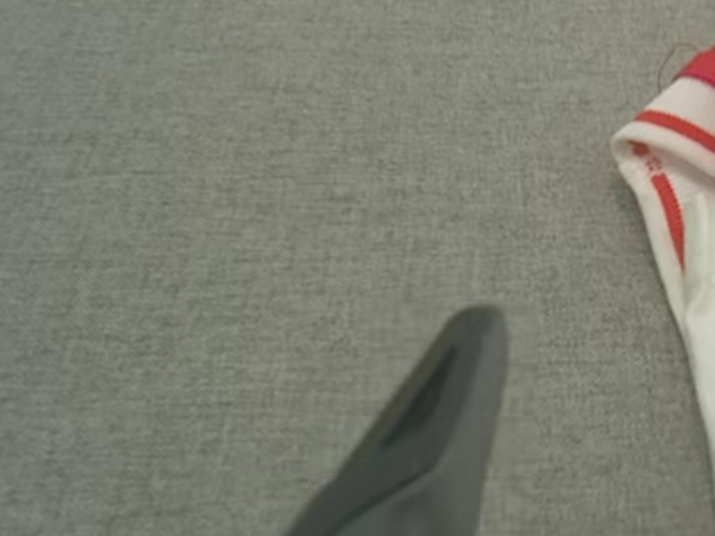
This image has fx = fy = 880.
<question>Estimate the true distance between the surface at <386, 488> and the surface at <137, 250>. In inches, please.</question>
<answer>4.9</answer>
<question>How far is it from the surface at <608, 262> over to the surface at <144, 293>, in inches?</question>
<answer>3.5</answer>
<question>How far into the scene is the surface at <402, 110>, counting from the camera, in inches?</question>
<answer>8.4</answer>
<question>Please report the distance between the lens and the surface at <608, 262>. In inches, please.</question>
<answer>6.8</answer>
